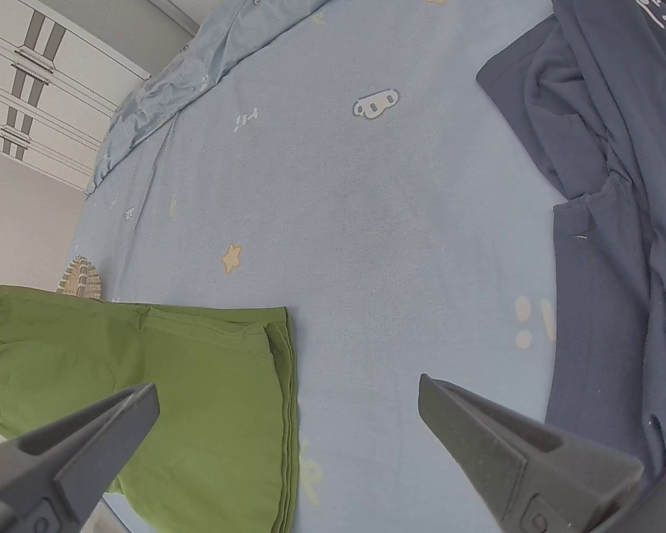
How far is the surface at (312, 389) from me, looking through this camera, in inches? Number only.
8.8
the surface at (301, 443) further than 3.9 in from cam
Yep.
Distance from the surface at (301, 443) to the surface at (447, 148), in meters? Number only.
0.274
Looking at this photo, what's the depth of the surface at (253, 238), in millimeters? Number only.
310
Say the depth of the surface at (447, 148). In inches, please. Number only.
8.9
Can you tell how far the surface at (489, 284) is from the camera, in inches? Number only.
7.3
